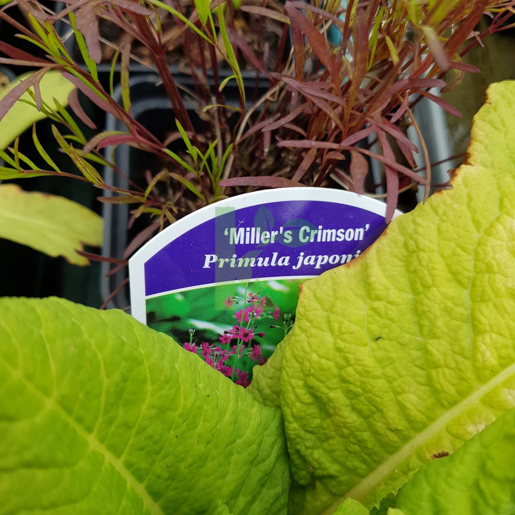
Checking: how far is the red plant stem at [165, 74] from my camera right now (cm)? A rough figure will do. around 19 centimeters
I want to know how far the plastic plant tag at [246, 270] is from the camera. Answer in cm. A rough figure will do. around 20 centimeters
